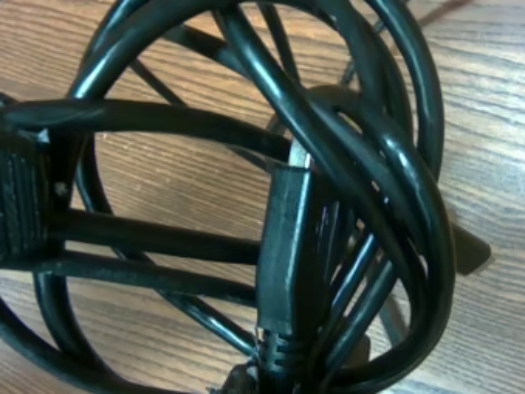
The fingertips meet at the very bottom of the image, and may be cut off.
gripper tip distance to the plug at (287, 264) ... 2.7 cm
